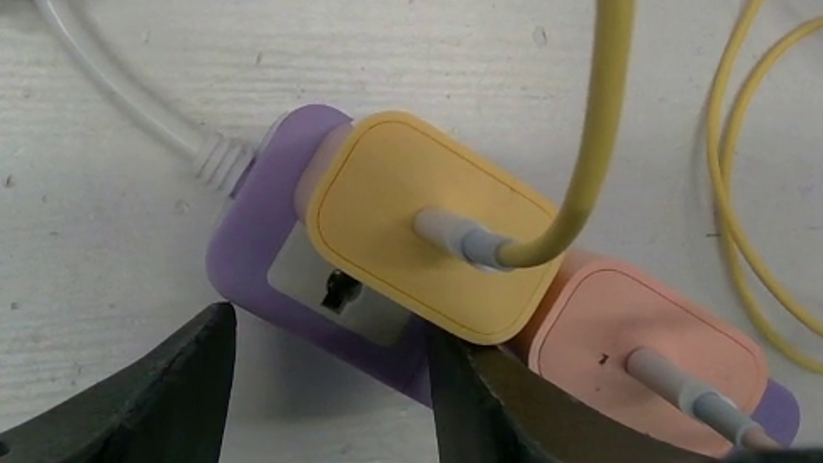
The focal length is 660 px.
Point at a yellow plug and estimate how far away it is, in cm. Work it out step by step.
Location: (387, 165)
Edge pixels: (387, 296), (474, 151)
Apparent span = sqrt((474 - 387)^2 + (296 - 151)^2) = 169 px
True span ≈ 2.8 cm
Depth = focal length * true span / apparent span = 660 * 2.8 / 169 = 10.9 cm
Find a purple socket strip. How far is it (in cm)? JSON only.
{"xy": [258, 224], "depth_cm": 13.3}
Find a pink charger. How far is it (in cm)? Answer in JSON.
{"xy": [601, 312], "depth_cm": 12.3}
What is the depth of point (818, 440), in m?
0.20
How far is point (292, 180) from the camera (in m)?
0.13
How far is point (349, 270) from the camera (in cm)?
10.5
